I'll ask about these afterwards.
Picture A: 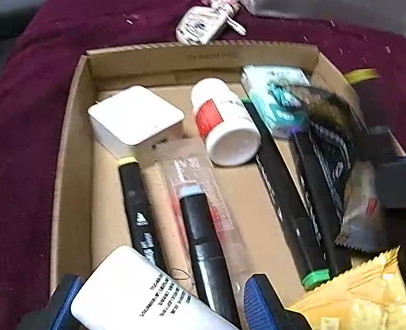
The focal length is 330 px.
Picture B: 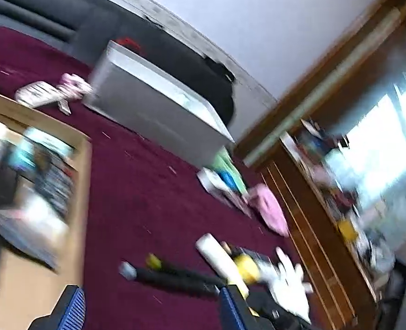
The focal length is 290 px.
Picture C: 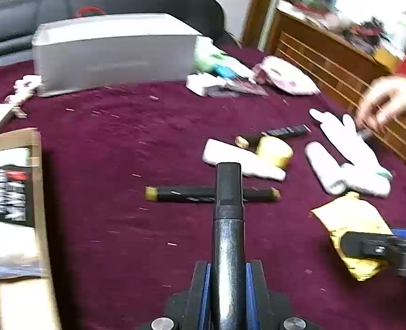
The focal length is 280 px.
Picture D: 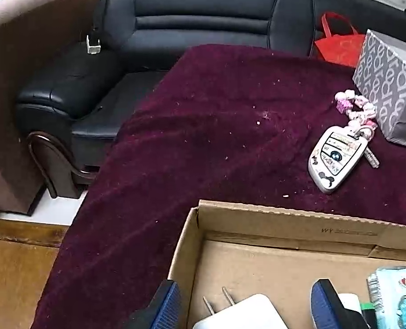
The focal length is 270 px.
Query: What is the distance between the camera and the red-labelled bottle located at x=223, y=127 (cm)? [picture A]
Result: 19
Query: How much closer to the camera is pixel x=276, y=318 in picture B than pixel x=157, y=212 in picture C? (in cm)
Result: 10
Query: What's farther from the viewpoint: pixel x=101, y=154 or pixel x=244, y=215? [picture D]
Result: pixel x=101, y=154
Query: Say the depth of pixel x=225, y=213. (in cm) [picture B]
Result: 56
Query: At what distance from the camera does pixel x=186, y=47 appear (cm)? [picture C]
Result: 48
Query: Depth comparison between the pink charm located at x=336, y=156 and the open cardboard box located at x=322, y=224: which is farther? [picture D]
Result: pink charm
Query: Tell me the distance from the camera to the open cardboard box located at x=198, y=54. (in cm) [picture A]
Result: 26
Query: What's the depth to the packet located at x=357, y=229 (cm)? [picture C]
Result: 21
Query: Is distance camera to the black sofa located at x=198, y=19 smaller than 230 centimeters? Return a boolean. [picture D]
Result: True
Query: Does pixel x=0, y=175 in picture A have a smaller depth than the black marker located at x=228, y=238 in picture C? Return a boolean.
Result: False
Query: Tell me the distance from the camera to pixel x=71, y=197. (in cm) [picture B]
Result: 25
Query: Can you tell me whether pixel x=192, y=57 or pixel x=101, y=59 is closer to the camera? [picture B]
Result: pixel x=101, y=59
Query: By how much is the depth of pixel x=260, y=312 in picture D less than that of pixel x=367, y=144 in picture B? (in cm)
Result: 128
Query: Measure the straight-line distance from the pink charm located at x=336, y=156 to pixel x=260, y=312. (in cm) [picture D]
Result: 16
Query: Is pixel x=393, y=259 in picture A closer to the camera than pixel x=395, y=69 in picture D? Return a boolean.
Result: True
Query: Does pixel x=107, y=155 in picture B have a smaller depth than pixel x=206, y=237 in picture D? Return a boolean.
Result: False
